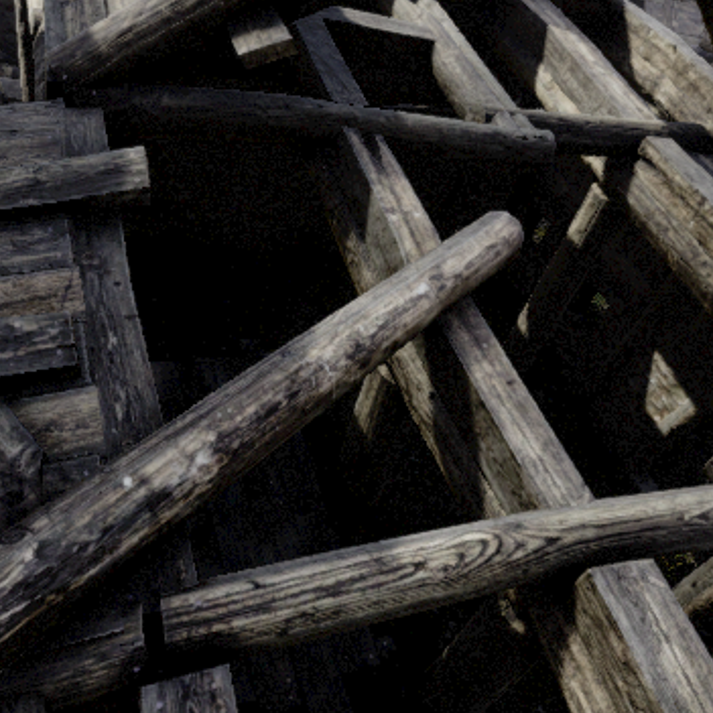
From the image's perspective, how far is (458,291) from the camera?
481 cm

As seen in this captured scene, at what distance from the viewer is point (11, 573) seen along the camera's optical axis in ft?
8.02

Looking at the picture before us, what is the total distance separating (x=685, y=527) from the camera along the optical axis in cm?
399

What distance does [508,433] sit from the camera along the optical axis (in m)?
4.22

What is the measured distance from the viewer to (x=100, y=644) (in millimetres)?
2695

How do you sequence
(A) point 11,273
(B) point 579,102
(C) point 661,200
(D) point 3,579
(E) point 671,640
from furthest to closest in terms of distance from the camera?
1. (B) point 579,102
2. (C) point 661,200
3. (A) point 11,273
4. (E) point 671,640
5. (D) point 3,579

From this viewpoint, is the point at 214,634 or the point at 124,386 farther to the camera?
the point at 124,386

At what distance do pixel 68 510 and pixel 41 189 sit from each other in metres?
2.78

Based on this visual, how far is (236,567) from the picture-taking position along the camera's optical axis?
6.19m

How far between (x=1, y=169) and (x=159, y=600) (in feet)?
11.3

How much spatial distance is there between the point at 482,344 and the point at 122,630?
123 inches

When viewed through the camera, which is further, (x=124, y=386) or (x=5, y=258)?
(x=5, y=258)

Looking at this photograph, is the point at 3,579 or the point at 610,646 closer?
the point at 3,579

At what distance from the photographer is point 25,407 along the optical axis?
3547 mm

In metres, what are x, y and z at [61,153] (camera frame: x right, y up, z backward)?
(-2.15, 1.43, -5.13)

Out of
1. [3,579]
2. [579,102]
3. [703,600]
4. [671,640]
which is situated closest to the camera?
[3,579]

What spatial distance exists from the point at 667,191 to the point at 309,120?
4.32 m

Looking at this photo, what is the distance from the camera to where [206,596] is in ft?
9.38

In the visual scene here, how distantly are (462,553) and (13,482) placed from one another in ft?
7.54

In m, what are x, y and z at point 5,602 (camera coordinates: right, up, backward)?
(-1.32, -0.94, -2.36)

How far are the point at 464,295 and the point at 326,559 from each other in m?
2.54

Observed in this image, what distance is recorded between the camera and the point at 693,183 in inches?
299

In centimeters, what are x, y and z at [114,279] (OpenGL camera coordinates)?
(-156, 46, -441)
